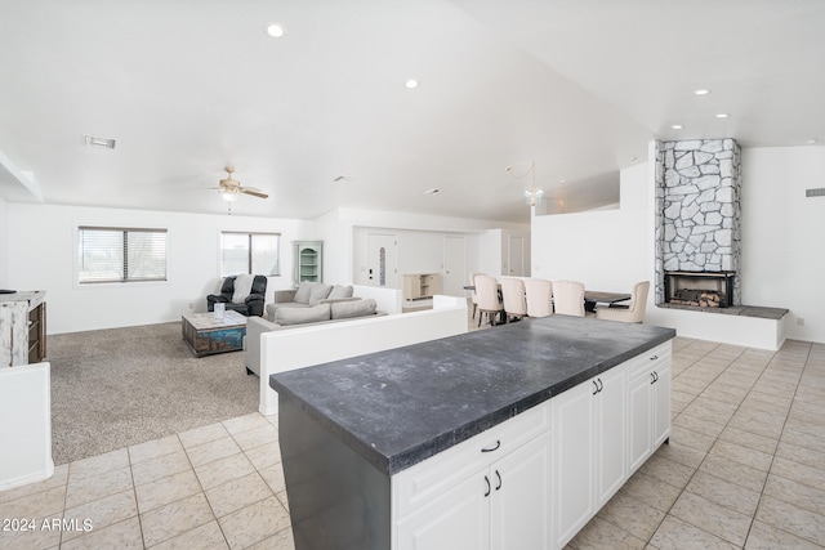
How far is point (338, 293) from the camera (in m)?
5.723
